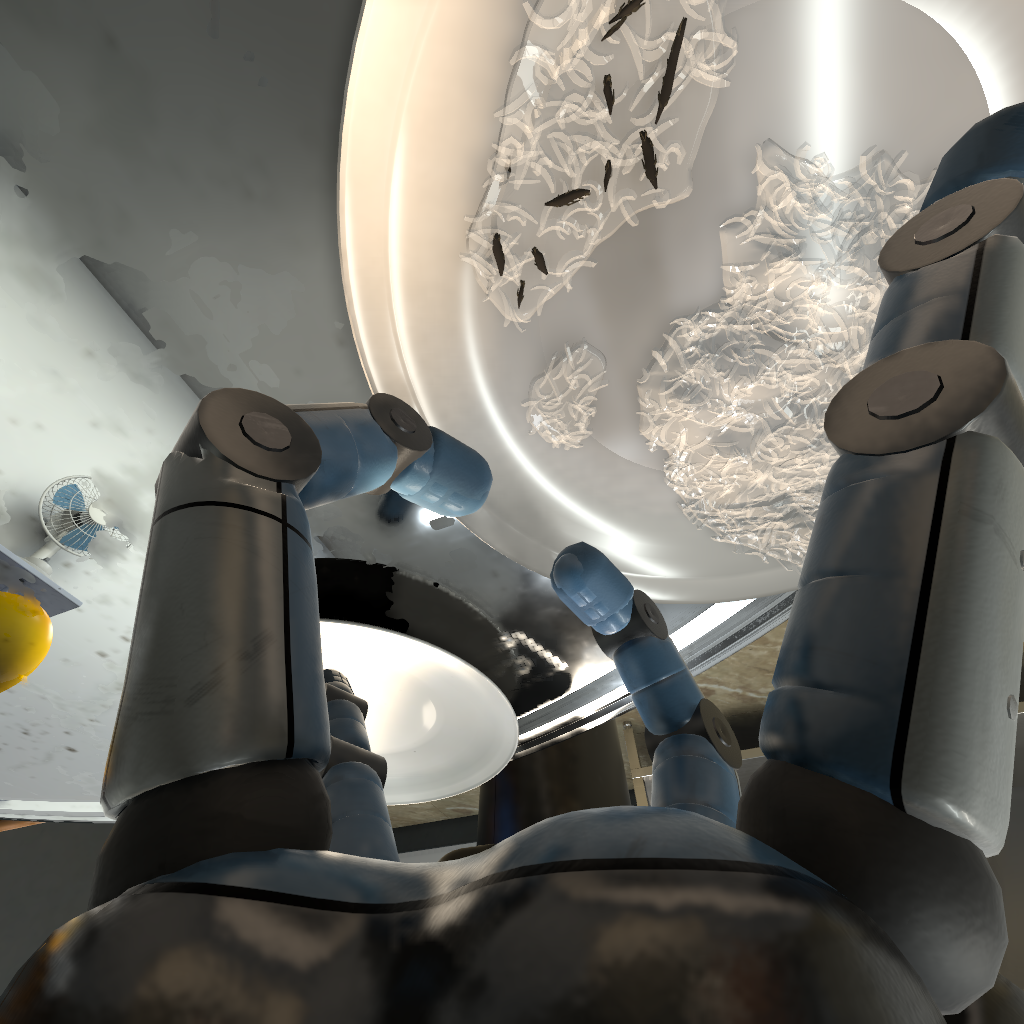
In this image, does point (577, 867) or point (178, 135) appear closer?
point (577, 867)

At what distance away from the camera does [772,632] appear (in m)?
1.396

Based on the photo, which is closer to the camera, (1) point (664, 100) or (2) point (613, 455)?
(1) point (664, 100)

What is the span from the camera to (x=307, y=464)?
7.0cm

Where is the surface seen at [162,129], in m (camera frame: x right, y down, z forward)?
(-0.092, -0.101, 0.121)

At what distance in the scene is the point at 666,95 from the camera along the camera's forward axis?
0.356 ft

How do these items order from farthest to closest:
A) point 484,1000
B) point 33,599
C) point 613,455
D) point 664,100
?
1. point 33,599
2. point 613,455
3. point 664,100
4. point 484,1000

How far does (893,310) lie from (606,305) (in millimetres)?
88

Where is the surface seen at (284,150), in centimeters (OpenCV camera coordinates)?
(-6.1, -9.7, 12.4)

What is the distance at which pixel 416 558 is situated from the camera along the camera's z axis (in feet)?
0.695

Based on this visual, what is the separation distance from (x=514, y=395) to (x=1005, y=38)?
142 mm

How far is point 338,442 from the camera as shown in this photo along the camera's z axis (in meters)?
0.079

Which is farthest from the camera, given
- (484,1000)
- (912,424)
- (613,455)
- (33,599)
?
(33,599)

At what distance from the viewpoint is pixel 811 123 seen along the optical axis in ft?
0.380

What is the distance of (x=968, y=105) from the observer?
11.4 cm

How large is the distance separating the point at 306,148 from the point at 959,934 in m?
0.179

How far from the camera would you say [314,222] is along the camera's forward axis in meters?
0.134

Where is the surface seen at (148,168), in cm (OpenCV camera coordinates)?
(-10.0, -9.4, 12.6)

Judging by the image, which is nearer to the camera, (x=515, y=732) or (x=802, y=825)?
(x=802, y=825)

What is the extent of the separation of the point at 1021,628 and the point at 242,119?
18.1 cm

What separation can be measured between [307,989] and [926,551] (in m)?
0.062

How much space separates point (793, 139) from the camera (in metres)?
0.118

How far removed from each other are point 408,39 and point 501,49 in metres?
0.021
